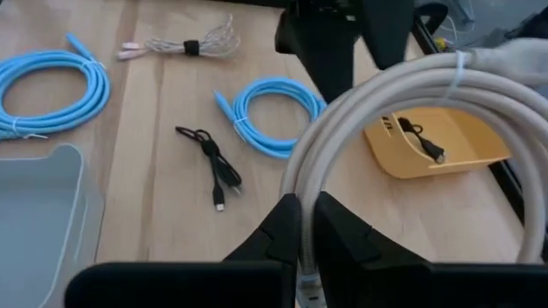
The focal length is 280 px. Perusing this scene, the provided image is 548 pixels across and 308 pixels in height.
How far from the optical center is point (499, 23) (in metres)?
2.668

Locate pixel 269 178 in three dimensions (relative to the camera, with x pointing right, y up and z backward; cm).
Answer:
(-0.6, -3.1, -35.1)

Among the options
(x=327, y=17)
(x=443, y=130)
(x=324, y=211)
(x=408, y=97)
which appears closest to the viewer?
(x=324, y=211)

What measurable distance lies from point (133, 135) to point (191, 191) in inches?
4.12

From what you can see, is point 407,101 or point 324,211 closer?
point 324,211

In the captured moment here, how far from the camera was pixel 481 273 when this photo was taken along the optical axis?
3.4cm

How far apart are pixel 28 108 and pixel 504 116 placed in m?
0.449

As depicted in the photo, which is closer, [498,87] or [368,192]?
[498,87]

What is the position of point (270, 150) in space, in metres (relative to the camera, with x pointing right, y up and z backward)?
(-0.005, 0.005, -0.356)

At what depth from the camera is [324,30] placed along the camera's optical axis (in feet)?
0.600

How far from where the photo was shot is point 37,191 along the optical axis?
0.932ft

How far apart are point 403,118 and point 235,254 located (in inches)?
16.34

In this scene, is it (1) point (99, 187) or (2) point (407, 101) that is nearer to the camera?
(2) point (407, 101)

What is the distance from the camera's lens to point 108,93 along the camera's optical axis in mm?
361

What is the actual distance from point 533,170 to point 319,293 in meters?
0.101

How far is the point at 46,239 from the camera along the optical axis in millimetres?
268

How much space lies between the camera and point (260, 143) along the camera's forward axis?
0.361 meters

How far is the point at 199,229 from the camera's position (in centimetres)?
30.2

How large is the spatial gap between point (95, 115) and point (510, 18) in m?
3.739

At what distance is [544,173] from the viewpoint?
0.368ft

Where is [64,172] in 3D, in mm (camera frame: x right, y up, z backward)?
(-199, -18, -266)

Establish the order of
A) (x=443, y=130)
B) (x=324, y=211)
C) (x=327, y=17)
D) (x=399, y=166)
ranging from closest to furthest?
(x=324, y=211) → (x=327, y=17) → (x=399, y=166) → (x=443, y=130)

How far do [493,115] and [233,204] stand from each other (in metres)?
0.263
